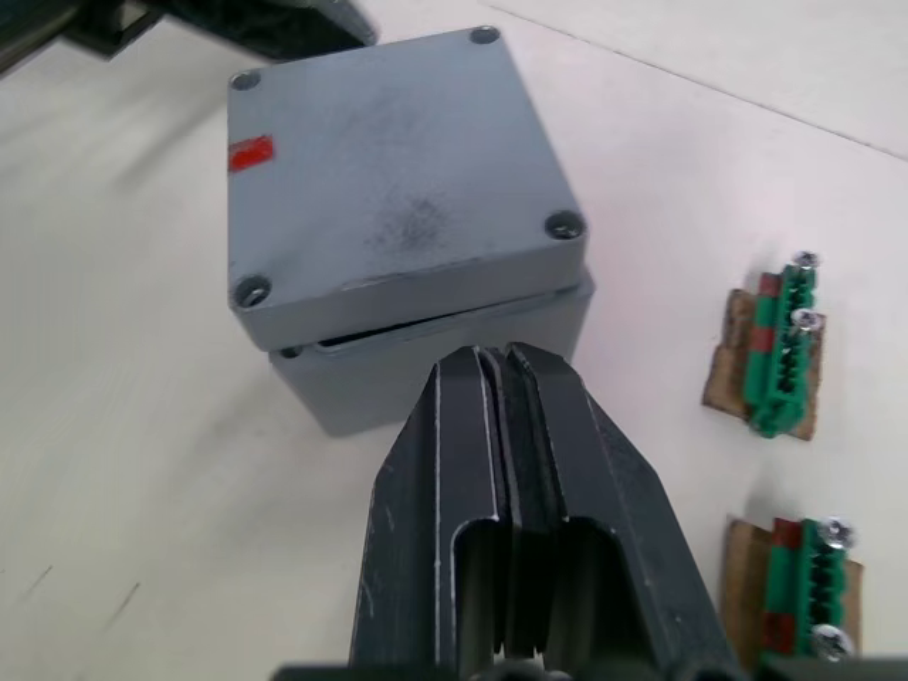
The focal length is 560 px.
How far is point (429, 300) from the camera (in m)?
0.11
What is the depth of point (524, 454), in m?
0.07
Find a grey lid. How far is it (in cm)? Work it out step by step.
Location: (397, 185)
Edge pixels: (230, 217), (551, 151)
Apparent size = sqrt((551 - 230)^2 + (217 - 151)^2) = 328 px
Actual size: about 6.7 cm
Depth = focal length * actual size / apparent size = 560 * 6.7 / 328 = 11.4 cm
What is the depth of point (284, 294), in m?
0.10
